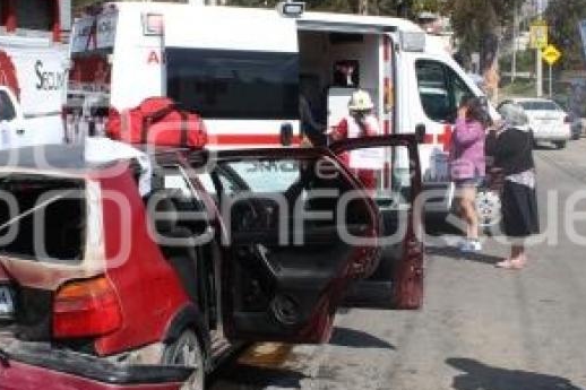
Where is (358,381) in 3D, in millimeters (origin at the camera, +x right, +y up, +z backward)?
(401, -1151, -6554)

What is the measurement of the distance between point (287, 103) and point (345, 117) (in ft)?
6.02

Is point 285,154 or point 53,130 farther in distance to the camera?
point 53,130

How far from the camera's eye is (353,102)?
1220 cm

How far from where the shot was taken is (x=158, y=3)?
37.1 ft

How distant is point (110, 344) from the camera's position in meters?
4.65

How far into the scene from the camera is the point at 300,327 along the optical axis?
5.87 m

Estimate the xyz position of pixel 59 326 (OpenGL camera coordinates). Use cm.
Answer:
(-102, -57, -459)

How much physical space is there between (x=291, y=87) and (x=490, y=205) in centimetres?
311

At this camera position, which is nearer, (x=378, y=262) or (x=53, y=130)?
(x=378, y=262)

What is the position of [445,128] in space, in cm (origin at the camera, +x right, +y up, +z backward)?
(187, 82, -1306)

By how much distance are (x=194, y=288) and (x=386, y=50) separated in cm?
798

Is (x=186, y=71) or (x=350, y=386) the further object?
(x=186, y=71)

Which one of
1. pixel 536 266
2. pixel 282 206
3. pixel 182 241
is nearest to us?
pixel 182 241

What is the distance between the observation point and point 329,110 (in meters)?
14.2

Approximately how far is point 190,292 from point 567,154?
24444 mm

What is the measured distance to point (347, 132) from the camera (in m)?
12.5

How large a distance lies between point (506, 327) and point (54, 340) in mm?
4496

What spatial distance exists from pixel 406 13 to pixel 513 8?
573cm

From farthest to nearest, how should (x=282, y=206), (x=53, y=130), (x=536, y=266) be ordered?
(x=536, y=266) > (x=53, y=130) > (x=282, y=206)

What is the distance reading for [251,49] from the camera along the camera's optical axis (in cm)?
1165

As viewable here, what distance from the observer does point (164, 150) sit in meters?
6.02

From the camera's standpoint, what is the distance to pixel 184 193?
236 inches
